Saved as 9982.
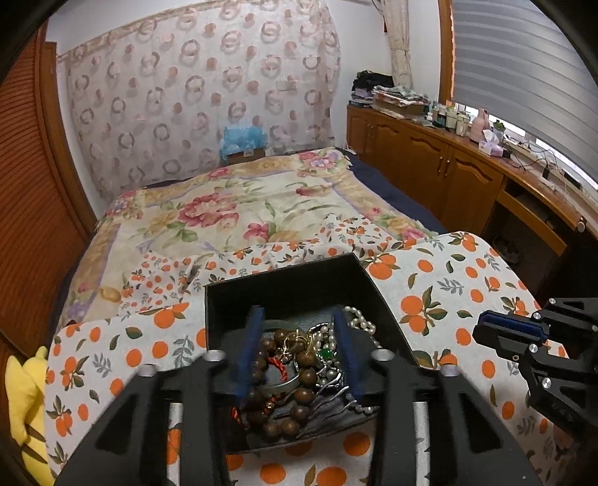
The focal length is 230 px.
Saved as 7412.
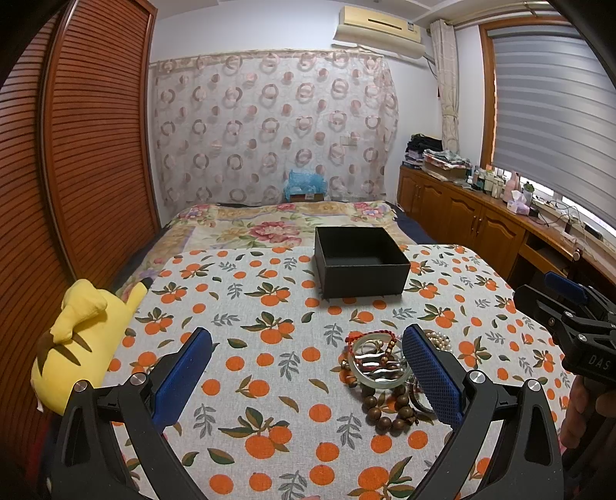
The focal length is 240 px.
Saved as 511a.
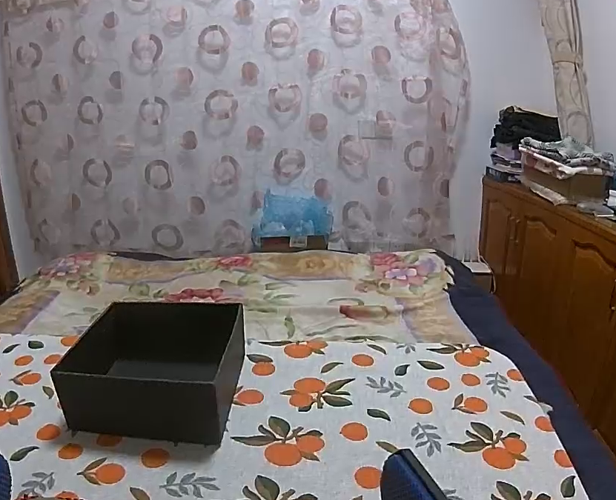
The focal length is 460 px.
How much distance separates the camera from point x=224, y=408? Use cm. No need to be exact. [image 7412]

19

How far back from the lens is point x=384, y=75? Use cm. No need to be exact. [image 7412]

165

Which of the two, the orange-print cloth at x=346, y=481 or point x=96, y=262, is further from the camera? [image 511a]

point x=96, y=262

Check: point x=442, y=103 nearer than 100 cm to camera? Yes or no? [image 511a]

no

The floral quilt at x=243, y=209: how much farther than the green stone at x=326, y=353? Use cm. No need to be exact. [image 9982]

72

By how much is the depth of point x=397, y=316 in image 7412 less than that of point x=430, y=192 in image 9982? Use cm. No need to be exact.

97

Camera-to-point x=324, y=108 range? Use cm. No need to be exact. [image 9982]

170

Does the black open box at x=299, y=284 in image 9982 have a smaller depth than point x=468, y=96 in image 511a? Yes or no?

yes

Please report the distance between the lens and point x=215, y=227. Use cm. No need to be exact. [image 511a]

225

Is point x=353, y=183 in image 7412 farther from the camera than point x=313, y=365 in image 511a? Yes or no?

yes

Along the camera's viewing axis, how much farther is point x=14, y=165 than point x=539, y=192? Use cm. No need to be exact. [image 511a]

31

